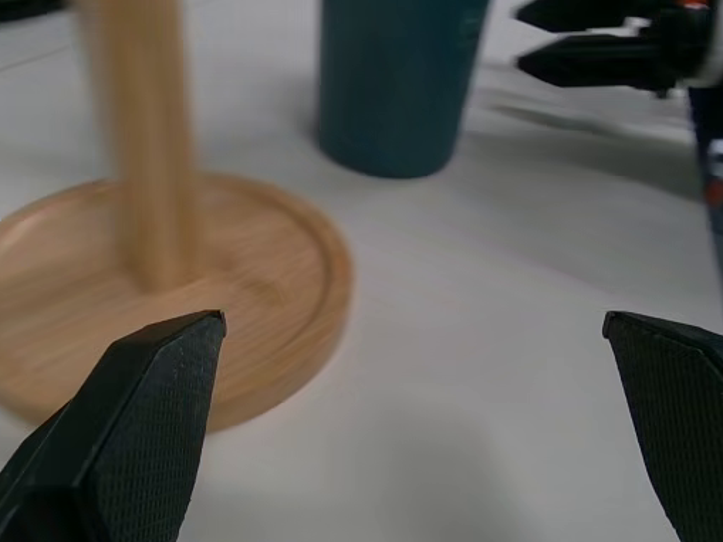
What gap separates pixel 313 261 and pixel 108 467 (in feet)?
0.478

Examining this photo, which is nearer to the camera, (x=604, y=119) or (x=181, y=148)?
(x=181, y=148)

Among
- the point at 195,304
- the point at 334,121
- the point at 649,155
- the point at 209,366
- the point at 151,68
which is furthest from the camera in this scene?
the point at 649,155

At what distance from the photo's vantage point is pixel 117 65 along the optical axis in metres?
0.137

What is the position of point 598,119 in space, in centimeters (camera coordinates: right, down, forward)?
(15.9, -10.1, 37.6)

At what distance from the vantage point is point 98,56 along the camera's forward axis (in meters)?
0.136

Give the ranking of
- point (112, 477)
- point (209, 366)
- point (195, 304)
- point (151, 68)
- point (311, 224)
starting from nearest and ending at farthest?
point (112, 477)
point (209, 366)
point (151, 68)
point (195, 304)
point (311, 224)

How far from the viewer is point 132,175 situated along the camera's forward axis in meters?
0.155

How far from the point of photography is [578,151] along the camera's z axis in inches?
13.20

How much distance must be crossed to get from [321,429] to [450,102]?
6.44 inches

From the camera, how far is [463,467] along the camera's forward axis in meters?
0.154

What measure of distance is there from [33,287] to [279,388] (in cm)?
8.6

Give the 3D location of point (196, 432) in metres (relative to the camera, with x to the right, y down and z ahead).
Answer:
(-0.026, 0.025, 0.087)

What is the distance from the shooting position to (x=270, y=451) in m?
0.155

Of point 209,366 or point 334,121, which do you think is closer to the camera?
point 209,366

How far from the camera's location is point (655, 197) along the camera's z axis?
0.301 meters

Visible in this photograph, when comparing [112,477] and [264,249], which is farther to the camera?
[264,249]

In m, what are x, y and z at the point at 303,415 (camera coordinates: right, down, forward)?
(-0.017, 0.043, 0.166)

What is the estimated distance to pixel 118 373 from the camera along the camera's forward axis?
70mm

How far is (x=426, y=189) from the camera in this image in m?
0.277

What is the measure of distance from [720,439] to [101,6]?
0.478ft

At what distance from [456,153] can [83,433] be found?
0.903 feet

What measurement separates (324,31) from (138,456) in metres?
0.225
